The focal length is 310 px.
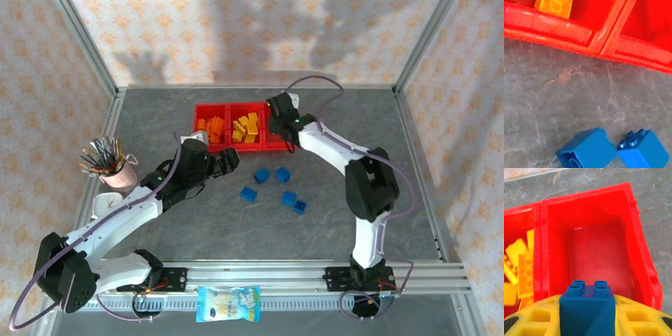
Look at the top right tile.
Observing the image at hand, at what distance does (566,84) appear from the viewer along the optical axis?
1.043 feet

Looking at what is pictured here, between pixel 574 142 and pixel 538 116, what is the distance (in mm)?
41

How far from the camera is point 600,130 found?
0.289m

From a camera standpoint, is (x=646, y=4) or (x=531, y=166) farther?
(x=646, y=4)

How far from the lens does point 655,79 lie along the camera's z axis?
40.2 centimetres

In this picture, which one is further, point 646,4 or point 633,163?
point 646,4

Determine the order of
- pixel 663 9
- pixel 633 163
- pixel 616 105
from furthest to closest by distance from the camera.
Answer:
pixel 663 9 > pixel 616 105 > pixel 633 163

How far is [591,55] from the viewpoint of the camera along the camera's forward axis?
1.018 feet

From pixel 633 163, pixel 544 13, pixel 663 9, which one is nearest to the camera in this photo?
pixel 544 13

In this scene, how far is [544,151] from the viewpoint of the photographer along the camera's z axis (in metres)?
0.283

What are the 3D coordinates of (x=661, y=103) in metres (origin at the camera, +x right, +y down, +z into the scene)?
(0.091, 0.024, 0.396)

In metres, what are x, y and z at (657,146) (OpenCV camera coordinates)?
(0.072, 0.065, 0.326)

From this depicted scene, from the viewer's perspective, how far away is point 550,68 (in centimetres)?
31.1

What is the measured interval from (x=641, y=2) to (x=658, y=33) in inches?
2.14

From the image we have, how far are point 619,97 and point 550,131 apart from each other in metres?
0.100

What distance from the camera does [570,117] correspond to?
0.310 meters

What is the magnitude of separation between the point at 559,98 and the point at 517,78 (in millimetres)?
48

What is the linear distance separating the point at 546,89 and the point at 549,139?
0.047 m

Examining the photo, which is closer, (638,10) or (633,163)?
(633,163)

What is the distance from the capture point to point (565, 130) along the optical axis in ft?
0.994

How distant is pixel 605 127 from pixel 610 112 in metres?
0.019

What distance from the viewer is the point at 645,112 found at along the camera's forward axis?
37.5cm

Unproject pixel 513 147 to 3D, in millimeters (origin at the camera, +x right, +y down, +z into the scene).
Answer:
(-64, 56, 267)
